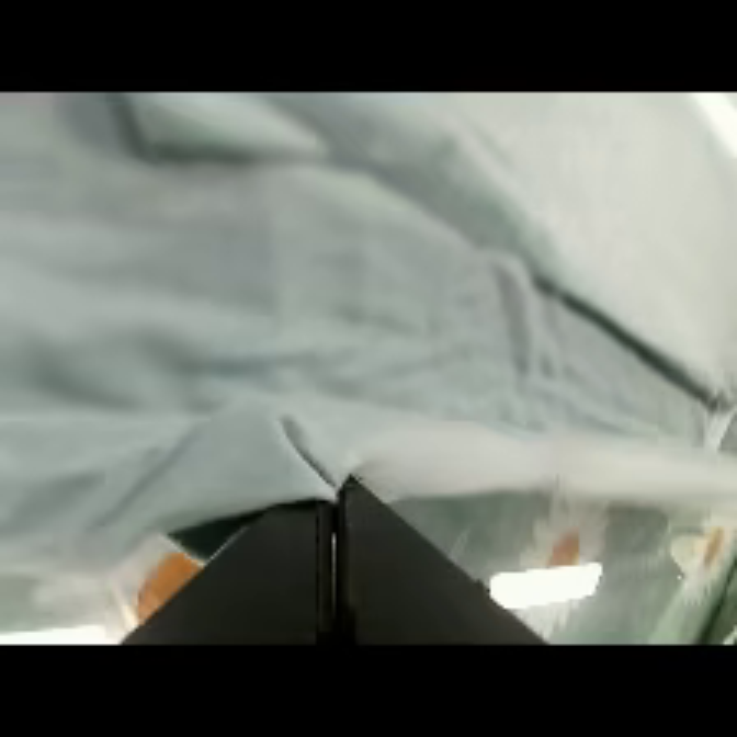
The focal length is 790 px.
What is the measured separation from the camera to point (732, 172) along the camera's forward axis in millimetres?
522
